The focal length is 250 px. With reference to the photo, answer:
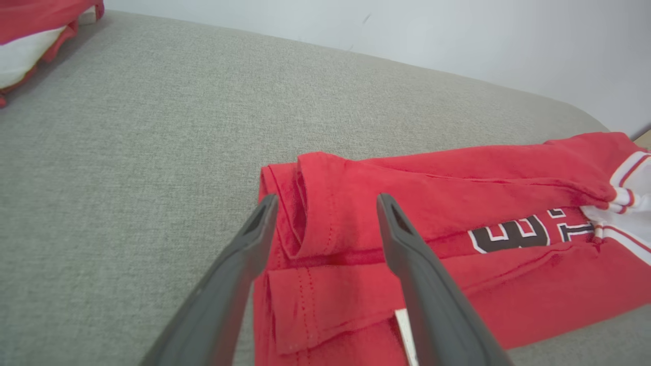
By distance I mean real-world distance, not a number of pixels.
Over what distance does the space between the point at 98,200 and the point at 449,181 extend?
20.5 cm

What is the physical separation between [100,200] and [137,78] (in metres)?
0.108

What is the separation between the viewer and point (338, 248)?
11.9 cm

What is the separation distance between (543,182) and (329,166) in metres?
0.191

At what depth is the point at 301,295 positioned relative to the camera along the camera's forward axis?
10.4 centimetres

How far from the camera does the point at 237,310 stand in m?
0.067

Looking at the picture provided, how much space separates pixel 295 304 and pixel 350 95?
0.188 meters

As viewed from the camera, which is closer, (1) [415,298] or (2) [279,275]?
(1) [415,298]

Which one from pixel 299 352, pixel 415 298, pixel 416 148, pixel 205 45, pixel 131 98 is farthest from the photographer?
pixel 205 45

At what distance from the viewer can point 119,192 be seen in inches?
5.01

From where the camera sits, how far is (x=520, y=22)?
1.664 feet

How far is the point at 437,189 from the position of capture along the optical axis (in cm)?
16.2

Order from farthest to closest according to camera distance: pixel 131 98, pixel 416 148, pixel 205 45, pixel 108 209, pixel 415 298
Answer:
pixel 205 45 > pixel 416 148 > pixel 131 98 > pixel 108 209 > pixel 415 298

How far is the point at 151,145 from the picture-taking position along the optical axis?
0.487 feet

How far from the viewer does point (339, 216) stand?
0.120 m

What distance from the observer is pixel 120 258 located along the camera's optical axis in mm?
110

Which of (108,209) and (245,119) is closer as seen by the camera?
(108,209)

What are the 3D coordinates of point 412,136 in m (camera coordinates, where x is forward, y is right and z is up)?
(0.216, 0.077, 0.034)

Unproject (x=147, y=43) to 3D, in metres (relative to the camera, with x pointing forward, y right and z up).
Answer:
(0.217, -0.156, 0.118)

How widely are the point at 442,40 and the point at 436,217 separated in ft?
1.668

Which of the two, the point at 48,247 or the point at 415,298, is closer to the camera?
the point at 415,298

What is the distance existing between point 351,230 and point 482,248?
10.0 centimetres

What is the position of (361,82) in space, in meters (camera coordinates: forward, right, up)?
(0.262, 0.040, 0.098)
